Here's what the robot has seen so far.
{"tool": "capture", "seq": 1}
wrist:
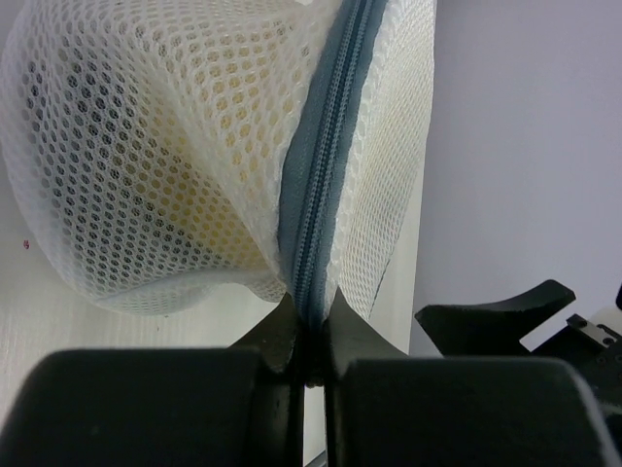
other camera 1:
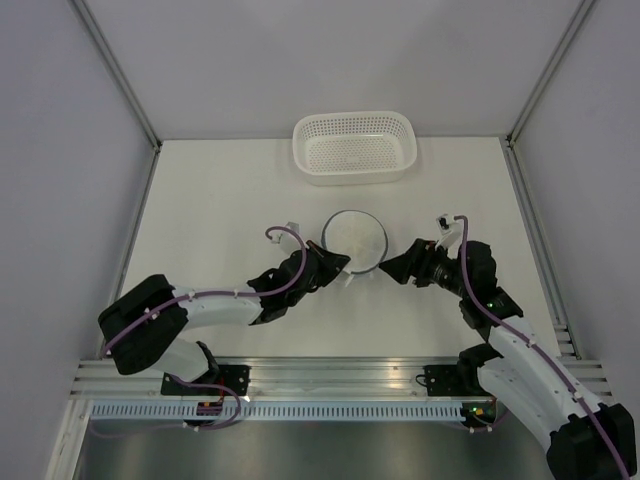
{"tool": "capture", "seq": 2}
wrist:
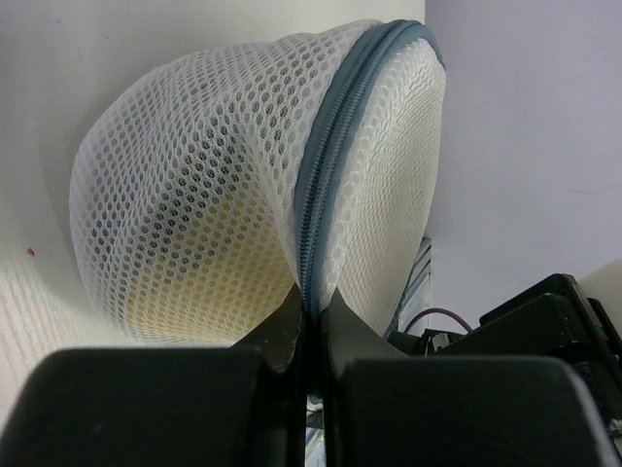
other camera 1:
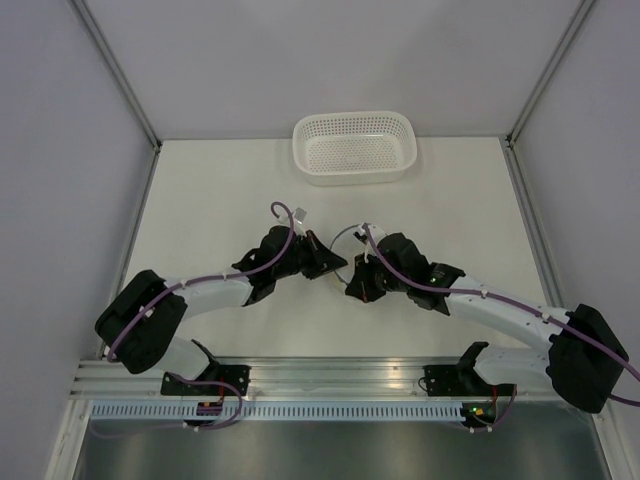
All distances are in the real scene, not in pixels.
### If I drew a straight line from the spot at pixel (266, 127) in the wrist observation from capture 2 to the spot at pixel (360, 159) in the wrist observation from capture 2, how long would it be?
Approximately 2.9 cm.

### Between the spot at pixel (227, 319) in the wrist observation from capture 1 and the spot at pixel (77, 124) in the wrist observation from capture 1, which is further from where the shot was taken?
That would be the spot at pixel (227, 319) in the wrist observation from capture 1.

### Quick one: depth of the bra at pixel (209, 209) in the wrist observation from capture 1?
It's about 13.7 cm away.

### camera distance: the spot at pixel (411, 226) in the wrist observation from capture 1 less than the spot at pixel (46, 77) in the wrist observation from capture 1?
No

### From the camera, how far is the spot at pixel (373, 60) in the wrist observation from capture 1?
Depth: 8.9 cm.

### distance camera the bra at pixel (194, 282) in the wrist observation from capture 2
Maybe 14.3 cm.

